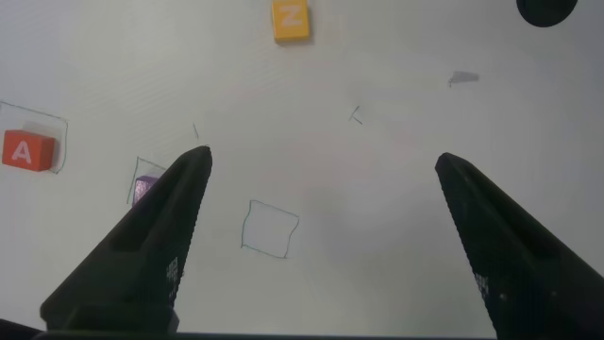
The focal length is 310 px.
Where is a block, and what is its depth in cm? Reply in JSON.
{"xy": [28, 149], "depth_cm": 25.9}
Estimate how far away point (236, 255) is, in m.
0.303
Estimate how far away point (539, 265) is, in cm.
7.5
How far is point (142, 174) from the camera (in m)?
0.283
